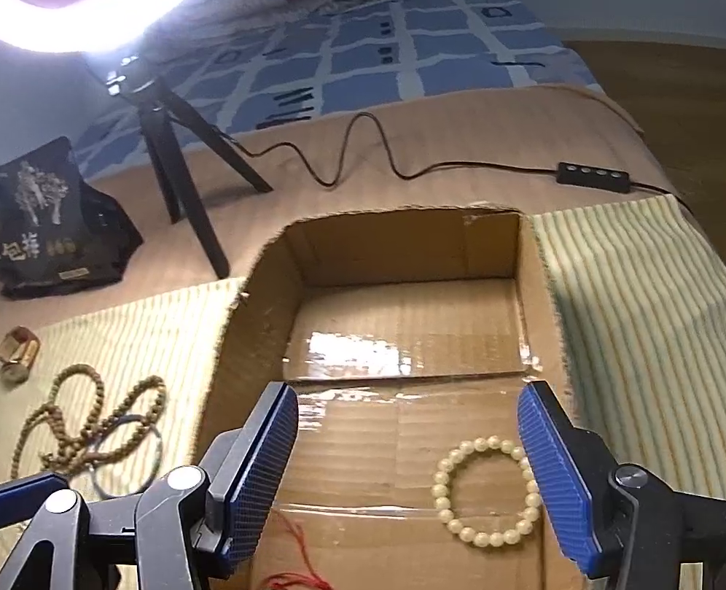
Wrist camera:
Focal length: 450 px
(1) Depth estimate for the spot at (565, 103), please. Use centimetres.
Solution: 44.1 centimetres
(2) Is the spot at (574, 102) more distant from the camera than 18 centimetres? Write 1 for yes and 0 for no.
Solution: 1
(3) Depth of the spot at (468, 72) from the viewer (centimetres)?
Solution: 55.2 centimetres
(4) Range to the spot at (499, 373) (centimetres)?
Solution: 24.9 centimetres
(5) How far is the spot at (566, 214) from me, looking through this camera (centimetres)?
Solution: 32.4 centimetres
